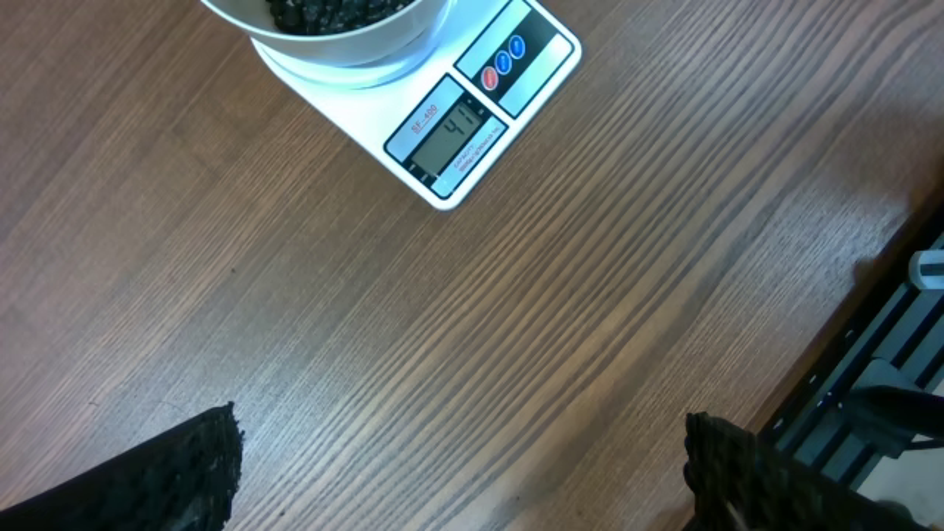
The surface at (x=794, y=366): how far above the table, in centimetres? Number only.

0.0

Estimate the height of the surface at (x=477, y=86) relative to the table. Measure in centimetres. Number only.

2.1

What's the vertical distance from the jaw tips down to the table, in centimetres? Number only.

23.6

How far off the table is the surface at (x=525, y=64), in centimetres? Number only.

1.9

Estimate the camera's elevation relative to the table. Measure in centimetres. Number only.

33.4

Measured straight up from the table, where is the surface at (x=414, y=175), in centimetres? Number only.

2.1

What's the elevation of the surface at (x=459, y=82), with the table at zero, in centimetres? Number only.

2.2

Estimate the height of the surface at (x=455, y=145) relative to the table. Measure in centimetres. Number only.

2.0

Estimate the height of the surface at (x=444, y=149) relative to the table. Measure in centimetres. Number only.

2.0

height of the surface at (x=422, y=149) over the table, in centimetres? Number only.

2.1

